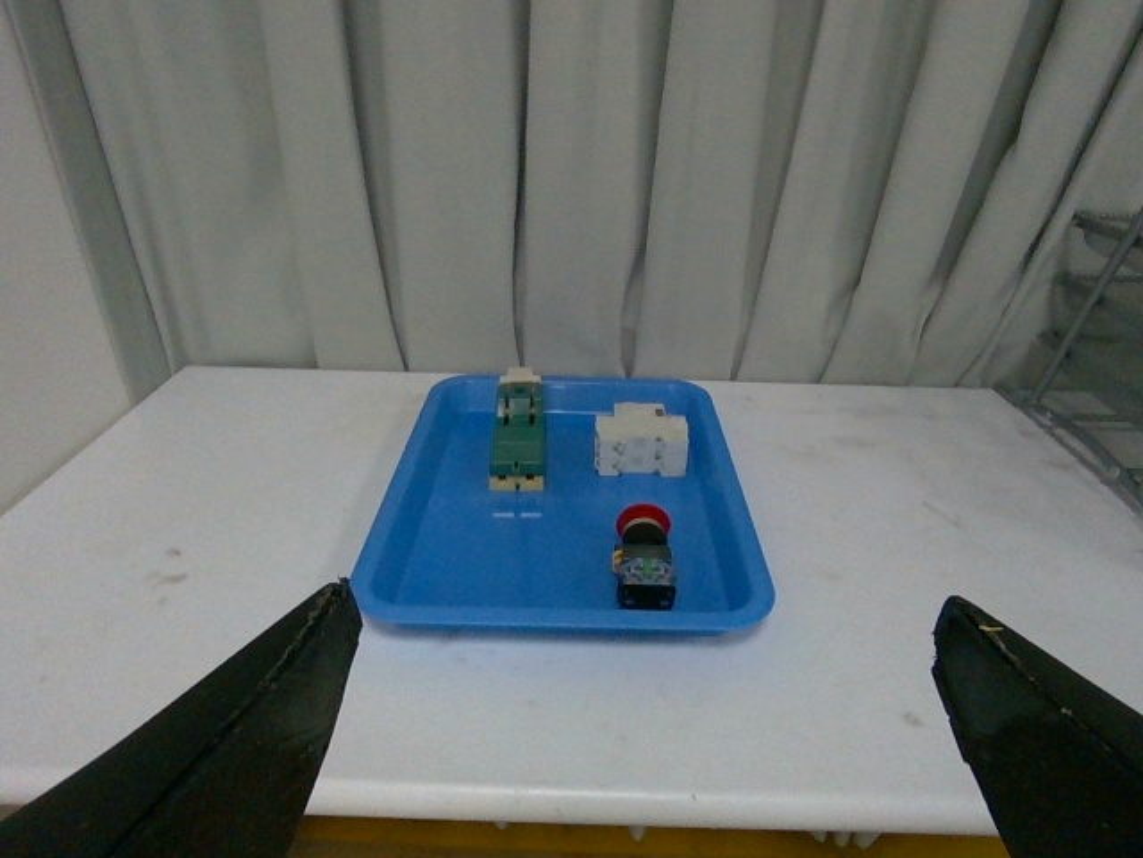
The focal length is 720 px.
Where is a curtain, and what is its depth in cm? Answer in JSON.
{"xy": [447, 177], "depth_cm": 63.2}
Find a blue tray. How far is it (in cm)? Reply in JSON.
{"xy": [447, 560], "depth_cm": 50.7}
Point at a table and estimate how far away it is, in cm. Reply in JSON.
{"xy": [842, 715], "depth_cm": 40.1}
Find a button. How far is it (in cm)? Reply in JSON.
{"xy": [643, 560], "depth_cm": 46.1}
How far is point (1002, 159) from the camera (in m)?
0.623
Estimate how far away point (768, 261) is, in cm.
67.1
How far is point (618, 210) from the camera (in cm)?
64.0
